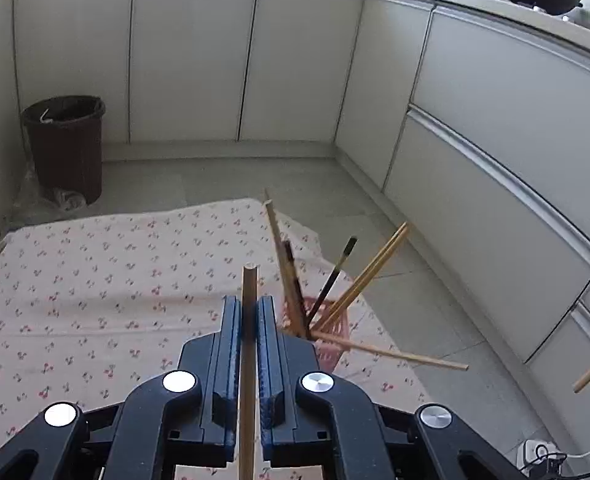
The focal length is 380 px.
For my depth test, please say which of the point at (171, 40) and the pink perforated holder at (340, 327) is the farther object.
The point at (171, 40)
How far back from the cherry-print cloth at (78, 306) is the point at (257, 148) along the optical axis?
973 mm
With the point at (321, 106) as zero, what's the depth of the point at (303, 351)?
-1292 mm
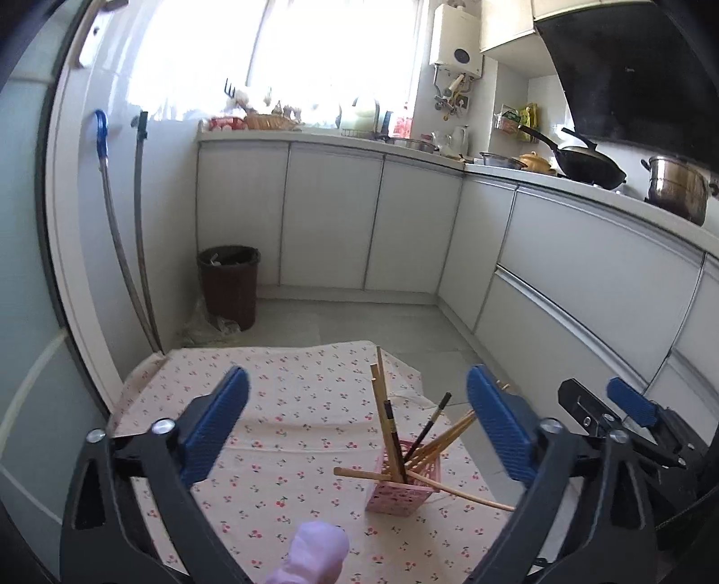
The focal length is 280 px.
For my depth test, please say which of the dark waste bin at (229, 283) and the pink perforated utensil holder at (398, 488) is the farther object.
The dark waste bin
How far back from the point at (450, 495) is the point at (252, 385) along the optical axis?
151 mm
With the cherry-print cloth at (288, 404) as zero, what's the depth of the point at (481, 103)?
863 mm
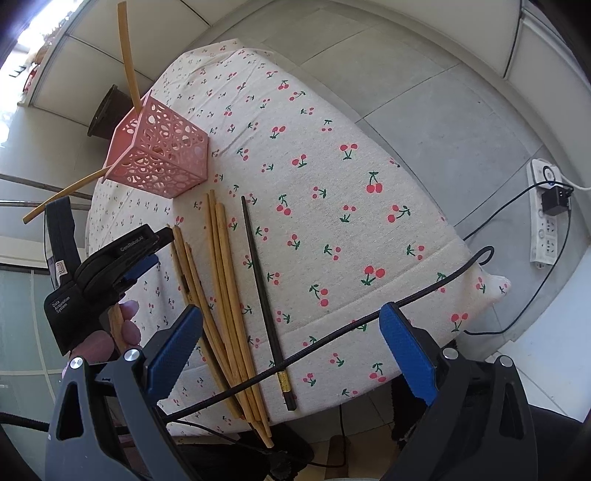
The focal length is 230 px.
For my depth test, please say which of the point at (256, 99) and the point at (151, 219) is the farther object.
The point at (151, 219)
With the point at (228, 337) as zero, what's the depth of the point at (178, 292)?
45 mm
